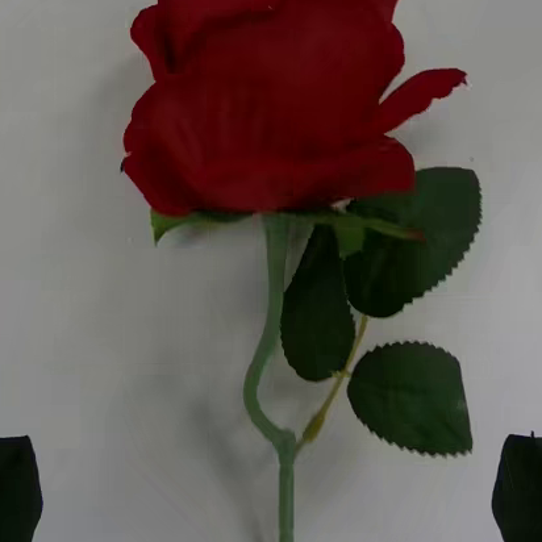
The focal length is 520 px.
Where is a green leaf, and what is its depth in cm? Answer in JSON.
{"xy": [413, 396], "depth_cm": 15.9}
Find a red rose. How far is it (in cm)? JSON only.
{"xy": [245, 88], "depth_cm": 11.5}
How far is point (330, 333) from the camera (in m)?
0.169
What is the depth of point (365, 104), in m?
0.120
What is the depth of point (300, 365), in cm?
17.7
